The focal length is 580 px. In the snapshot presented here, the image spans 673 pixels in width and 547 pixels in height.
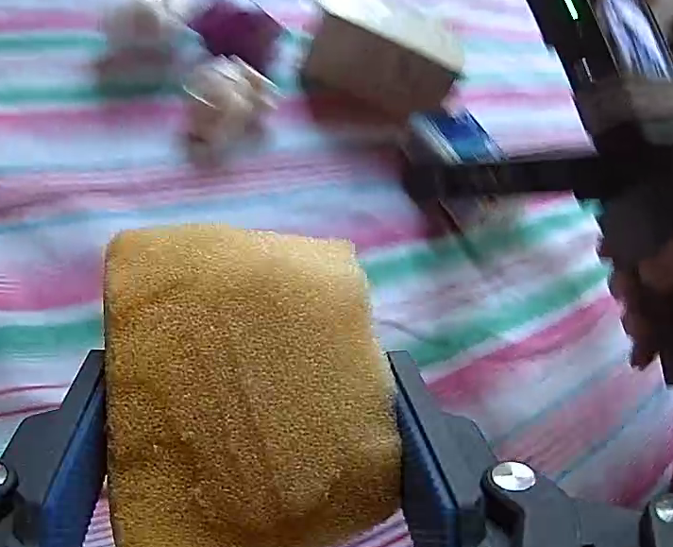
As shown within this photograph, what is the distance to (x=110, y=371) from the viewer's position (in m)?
0.10

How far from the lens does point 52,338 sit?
19.8 centimetres

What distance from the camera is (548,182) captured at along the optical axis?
232 millimetres

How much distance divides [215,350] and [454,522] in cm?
5.5

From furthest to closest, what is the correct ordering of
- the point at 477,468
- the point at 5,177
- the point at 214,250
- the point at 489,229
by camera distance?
the point at 489,229 > the point at 5,177 > the point at 214,250 > the point at 477,468

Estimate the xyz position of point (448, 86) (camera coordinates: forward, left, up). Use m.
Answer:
(0.354, -0.074, 0.117)

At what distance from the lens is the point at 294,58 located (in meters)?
0.36

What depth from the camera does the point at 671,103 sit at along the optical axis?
0.748 ft

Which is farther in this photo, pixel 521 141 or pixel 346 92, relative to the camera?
pixel 521 141

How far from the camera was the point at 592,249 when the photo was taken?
371 mm

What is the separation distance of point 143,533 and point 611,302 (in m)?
0.33

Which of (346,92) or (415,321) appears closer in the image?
(415,321)

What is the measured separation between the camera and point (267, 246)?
0.12m

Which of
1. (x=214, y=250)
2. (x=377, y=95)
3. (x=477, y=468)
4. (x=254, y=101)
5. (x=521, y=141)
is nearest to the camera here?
(x=477, y=468)

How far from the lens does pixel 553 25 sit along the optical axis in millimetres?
223

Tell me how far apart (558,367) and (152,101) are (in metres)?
0.26

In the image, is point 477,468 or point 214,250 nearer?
point 477,468

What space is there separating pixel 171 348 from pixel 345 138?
0.819ft

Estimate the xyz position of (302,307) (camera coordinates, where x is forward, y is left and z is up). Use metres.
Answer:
(0.117, 0.007, -0.007)

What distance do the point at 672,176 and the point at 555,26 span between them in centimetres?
8.2

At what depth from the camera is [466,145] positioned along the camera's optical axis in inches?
13.28

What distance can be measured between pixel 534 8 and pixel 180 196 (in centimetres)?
18.5

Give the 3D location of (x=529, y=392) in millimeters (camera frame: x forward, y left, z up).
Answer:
(279, -98, -61)
